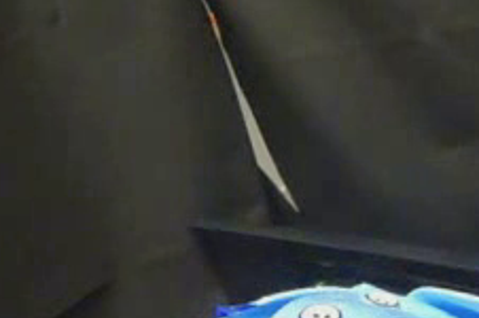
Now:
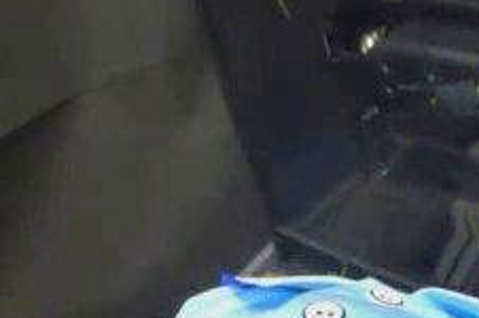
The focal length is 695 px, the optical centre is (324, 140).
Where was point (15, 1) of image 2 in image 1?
[57, 203]
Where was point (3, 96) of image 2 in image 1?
[54, 281]
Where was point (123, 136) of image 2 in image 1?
[158, 308]
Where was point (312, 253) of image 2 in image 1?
out of view
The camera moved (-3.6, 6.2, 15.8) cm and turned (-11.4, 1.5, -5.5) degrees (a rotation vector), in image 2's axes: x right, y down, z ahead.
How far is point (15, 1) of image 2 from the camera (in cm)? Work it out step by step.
In image 1: (57, 203)
Lens distortion: too large to triangulate
Depth ≈ 67.7 cm
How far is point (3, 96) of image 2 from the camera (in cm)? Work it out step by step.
In image 1: (54, 281)
Lens distortion: too large to triangulate
Depth ≈ 70.9 cm
